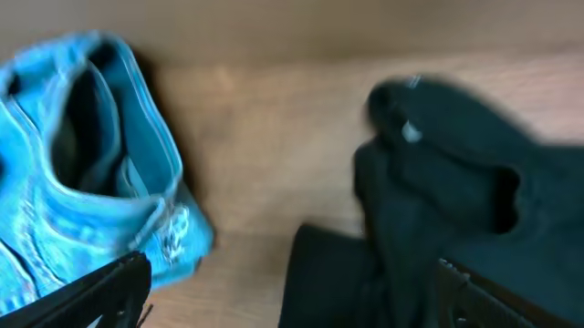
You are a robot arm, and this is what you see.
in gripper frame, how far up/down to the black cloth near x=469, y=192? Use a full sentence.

For the arm to point straight at the black cloth near x=469, y=192, its up/down shift in the gripper's frame is 5.3 centimeters down.

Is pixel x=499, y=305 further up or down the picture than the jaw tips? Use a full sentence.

In the picture, pixel x=499, y=305 appears further down.

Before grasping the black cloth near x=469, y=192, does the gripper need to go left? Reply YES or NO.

NO

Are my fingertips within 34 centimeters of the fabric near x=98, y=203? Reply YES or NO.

YES

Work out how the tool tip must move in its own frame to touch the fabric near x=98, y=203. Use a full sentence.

In the end effector's own frame, reaching the fabric near x=98, y=203 takes a move of 12.7 centimeters left, 3.5 centimeters down and 9.0 centimeters forward.

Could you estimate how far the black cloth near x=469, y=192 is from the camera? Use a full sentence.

As far as I can tell, the black cloth near x=469, y=192 is 23.9 centimeters from the camera.

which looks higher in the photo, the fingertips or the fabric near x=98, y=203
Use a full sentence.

The fabric near x=98, y=203 is higher in the photo.

